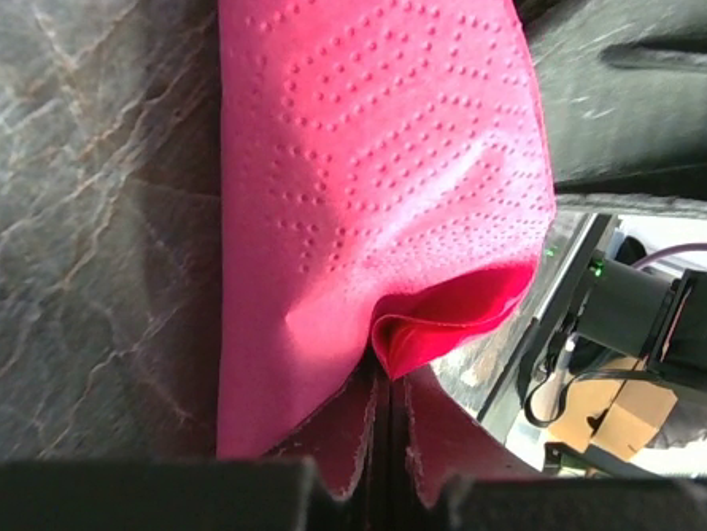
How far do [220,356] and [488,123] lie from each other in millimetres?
56

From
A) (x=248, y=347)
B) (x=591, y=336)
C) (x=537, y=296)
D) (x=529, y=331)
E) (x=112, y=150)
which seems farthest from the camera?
(x=591, y=336)

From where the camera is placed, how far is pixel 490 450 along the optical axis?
83mm

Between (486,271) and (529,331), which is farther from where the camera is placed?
(529,331)

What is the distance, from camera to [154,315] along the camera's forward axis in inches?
3.29

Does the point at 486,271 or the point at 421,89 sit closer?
the point at 421,89

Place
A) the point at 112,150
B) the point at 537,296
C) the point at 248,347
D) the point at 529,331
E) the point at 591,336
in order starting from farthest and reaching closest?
1. the point at 591,336
2. the point at 529,331
3. the point at 537,296
4. the point at 248,347
5. the point at 112,150

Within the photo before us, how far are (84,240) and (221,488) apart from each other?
0.145 ft

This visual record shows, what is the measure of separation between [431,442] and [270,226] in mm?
37

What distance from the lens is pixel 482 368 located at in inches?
11.62

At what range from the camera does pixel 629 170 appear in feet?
0.301

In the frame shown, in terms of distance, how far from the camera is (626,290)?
1.427ft

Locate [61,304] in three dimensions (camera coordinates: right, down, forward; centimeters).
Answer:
(-3.2, 0.4, 7.0)

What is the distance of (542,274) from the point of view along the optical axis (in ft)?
1.203

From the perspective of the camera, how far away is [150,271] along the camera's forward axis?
79 mm

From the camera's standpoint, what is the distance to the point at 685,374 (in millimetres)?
403

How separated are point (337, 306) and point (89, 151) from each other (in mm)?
36

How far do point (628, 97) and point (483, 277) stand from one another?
0.032m

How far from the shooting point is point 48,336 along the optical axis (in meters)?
0.070

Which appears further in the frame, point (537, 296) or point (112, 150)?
point (537, 296)

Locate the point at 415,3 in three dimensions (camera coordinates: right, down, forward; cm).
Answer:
(0.6, -2.7, 6.3)

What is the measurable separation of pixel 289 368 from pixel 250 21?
0.150 ft

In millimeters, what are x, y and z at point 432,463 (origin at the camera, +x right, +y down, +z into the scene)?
(10, 25, 76)
